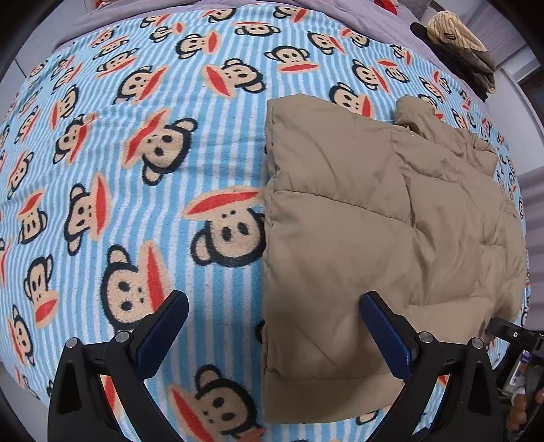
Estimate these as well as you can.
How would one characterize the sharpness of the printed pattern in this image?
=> Generally clear and in focus.
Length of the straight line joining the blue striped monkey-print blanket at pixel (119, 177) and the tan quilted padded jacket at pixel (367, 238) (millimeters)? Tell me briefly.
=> Roughly 221 mm.
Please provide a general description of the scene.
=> A brown garment lies folded on a blue-and-white striped fabric printed with cartoon animal faces that have red ears. Black gripper fingers extend into view along the lower edge. A dark brown bunched piece of fabric is visible in the upper right corner.
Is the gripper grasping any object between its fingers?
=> No, the black fingers are spread apart and nothing is visibly clasped between them.
